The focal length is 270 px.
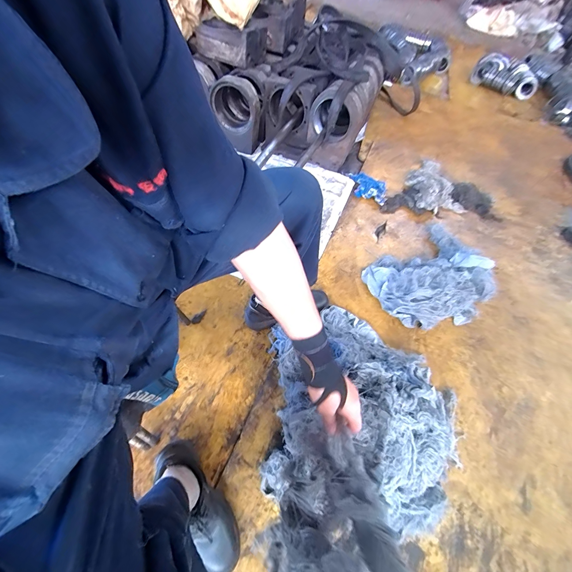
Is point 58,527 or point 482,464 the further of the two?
point 482,464

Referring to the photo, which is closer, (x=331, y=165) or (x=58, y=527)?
(x=58, y=527)

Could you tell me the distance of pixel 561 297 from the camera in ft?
3.254

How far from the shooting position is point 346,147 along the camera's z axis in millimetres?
1261

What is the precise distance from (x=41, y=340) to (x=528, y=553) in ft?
3.272

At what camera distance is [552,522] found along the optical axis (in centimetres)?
64.1

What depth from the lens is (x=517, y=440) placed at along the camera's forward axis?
2.400ft

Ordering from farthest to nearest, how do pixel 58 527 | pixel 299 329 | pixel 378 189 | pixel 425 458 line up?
1. pixel 378 189
2. pixel 425 458
3. pixel 299 329
4. pixel 58 527

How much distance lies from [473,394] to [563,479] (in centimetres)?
25.4

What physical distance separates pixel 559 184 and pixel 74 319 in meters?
1.998

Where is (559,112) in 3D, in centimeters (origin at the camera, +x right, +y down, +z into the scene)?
(186.5, -118.2, 185.7)

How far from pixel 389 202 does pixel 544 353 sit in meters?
0.768

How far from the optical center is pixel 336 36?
1539 mm

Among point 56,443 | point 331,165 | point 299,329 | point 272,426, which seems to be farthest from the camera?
point 331,165

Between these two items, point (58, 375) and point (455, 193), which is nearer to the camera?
point (58, 375)

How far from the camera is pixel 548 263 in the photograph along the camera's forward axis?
42.86 inches

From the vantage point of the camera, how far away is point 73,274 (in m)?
0.211

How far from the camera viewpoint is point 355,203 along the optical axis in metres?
1.213

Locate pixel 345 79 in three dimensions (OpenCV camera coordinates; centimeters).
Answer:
(27.3, -95.4, 126.0)

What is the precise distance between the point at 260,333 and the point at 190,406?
0.882ft

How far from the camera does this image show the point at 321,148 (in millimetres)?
1320

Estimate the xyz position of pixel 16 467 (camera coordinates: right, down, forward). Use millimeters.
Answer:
(-161, 109, 163)

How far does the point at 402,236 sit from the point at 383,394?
2.395 feet
